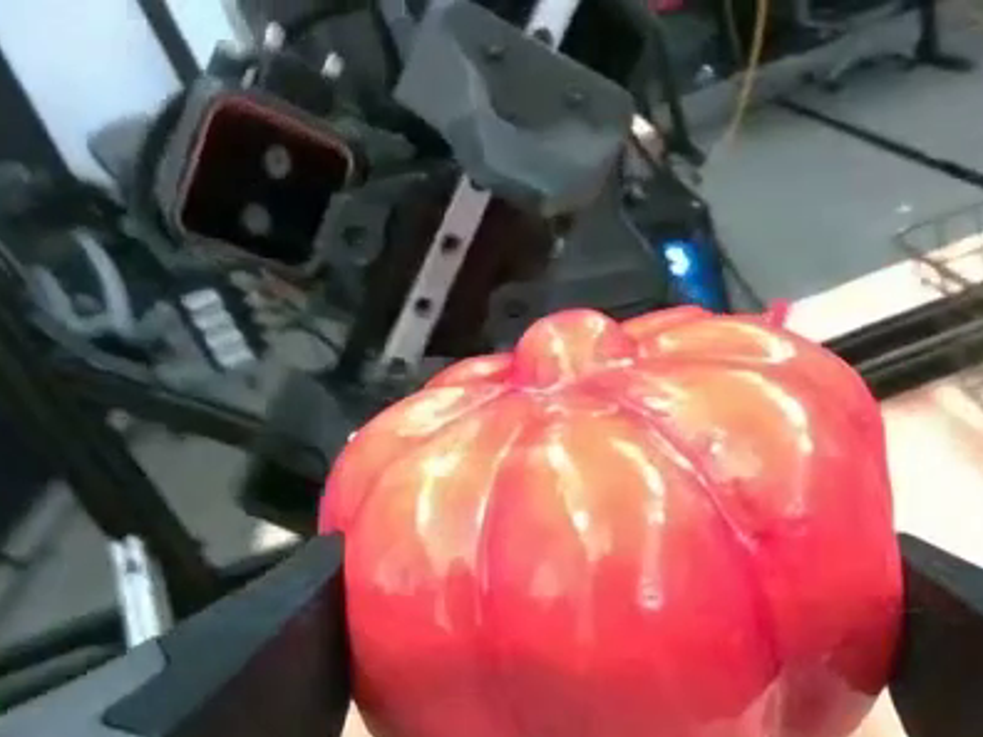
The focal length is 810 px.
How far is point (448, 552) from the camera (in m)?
0.09
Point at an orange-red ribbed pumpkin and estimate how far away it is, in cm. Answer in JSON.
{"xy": [619, 584], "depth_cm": 8.1}
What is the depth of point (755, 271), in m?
2.73
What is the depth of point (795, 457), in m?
0.09
